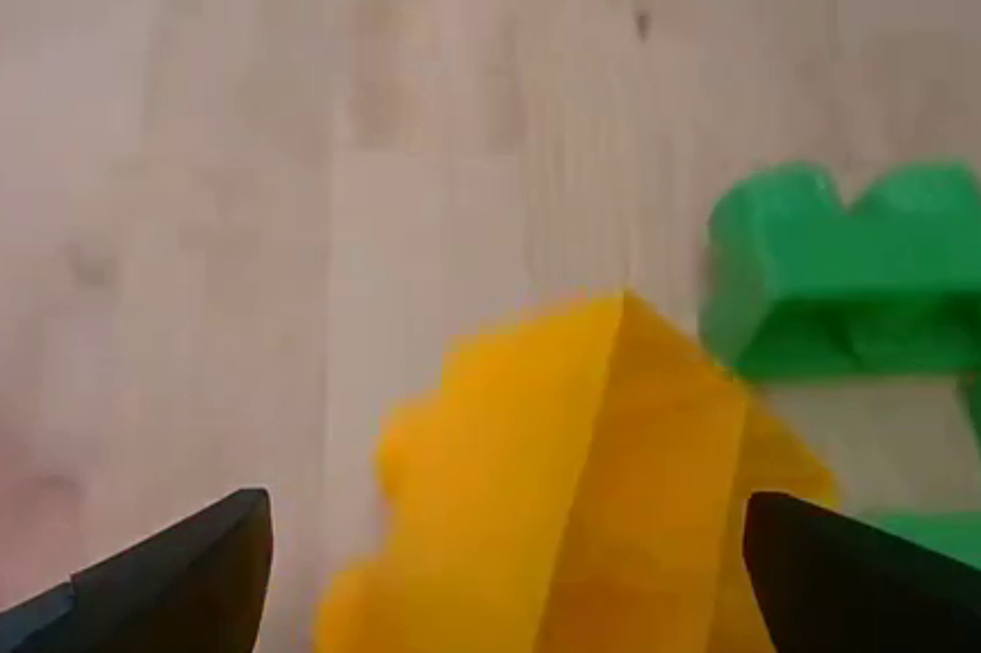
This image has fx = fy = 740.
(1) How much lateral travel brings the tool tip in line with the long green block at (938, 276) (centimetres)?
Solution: right: 7.4
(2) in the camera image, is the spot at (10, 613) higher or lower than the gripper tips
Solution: lower
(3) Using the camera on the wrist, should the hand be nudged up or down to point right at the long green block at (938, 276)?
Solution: up
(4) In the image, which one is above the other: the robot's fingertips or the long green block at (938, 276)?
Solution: the long green block at (938, 276)
